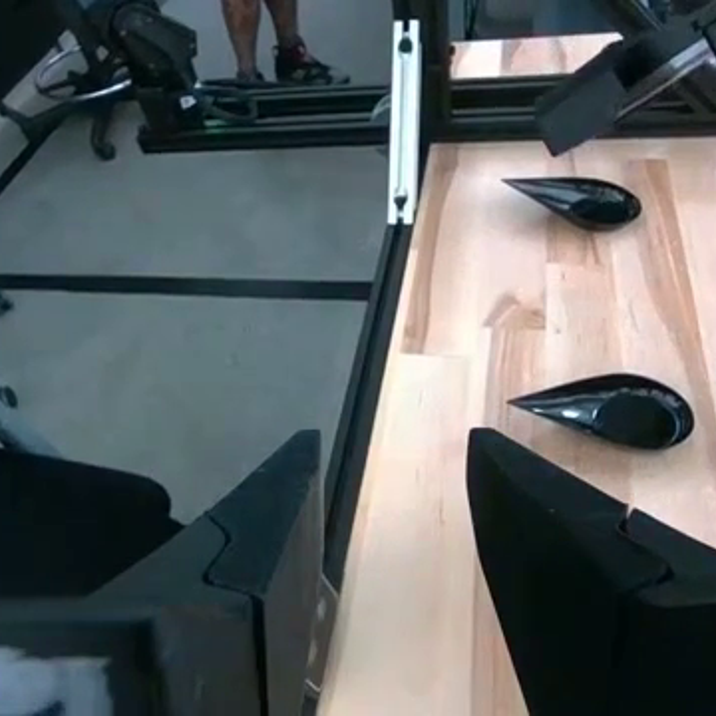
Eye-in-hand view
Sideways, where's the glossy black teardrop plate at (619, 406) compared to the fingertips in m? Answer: 0.132 metres right
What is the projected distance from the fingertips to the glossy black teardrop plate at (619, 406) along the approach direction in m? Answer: about 0.217 metres
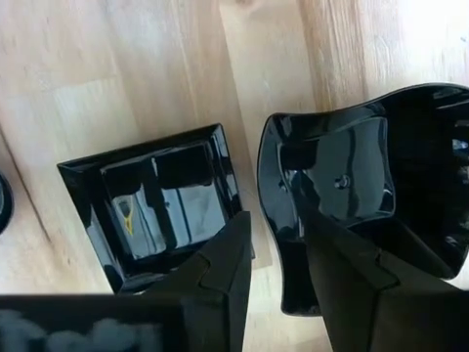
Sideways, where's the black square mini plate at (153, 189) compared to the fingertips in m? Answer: 0.054 metres left
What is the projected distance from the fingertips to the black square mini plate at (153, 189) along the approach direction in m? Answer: about 0.030 metres
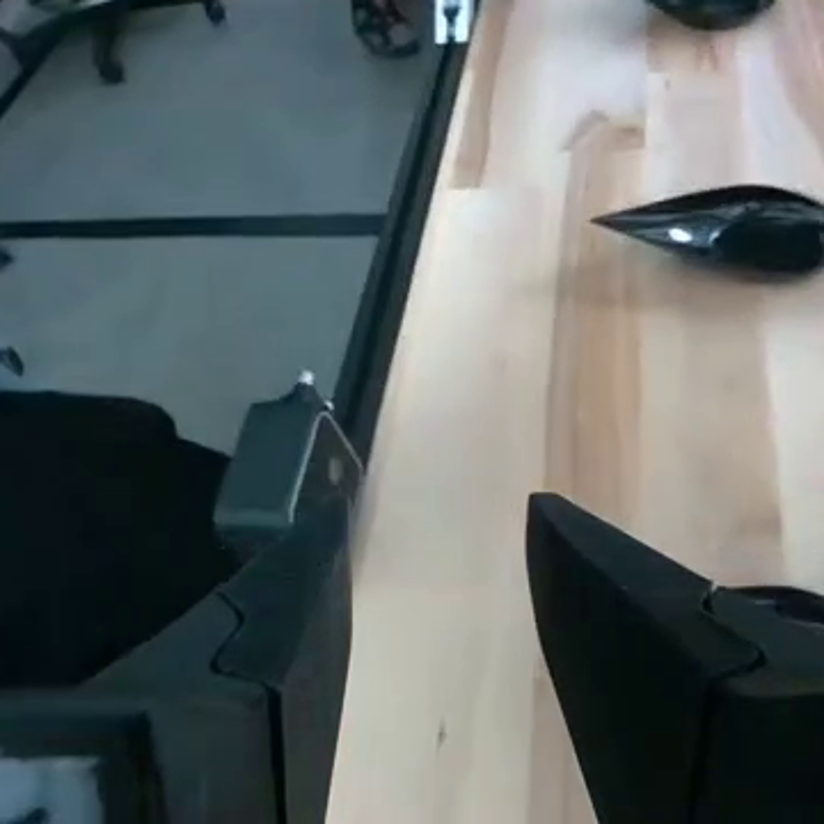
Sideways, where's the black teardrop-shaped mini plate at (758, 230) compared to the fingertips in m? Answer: 0.131 metres right
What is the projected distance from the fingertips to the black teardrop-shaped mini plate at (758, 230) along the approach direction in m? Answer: about 0.196 metres
